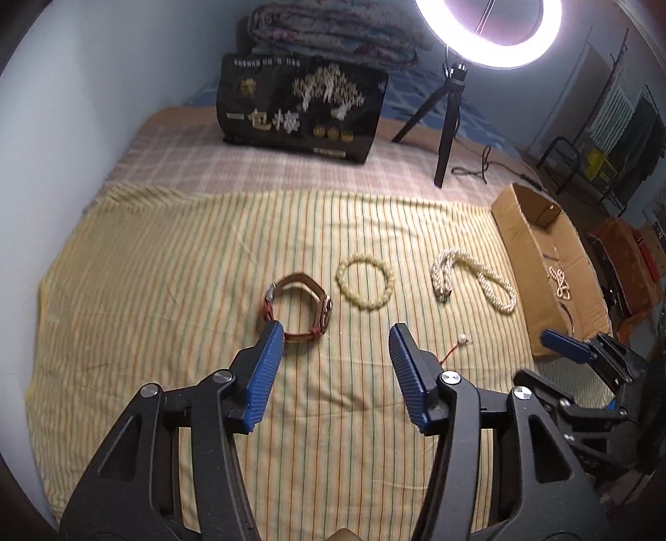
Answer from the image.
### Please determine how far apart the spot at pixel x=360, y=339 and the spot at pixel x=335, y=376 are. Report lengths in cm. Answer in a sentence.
The 3D distance between the spot at pixel x=360, y=339 and the spot at pixel x=335, y=376 comes to 4.1 cm.

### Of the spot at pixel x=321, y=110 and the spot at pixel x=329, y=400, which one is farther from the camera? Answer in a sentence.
In this photo, of the spot at pixel x=329, y=400 and the spot at pixel x=321, y=110, the more distant one is the spot at pixel x=321, y=110.

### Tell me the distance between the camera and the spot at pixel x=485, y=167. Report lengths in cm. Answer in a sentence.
In camera coordinates, the spot at pixel x=485, y=167 has a depth of 46.2 cm.

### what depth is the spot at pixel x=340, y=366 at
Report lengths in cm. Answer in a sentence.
In camera coordinates, the spot at pixel x=340, y=366 has a depth of 20.5 cm.

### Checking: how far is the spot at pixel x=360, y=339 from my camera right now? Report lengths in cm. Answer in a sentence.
Relative to the camera, the spot at pixel x=360, y=339 sits at a depth of 22.2 cm.

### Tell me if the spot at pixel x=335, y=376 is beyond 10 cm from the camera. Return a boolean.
true

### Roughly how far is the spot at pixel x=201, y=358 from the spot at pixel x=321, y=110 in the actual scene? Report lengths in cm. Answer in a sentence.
A straight line from the spot at pixel x=201, y=358 to the spot at pixel x=321, y=110 would be 32.8 cm long.

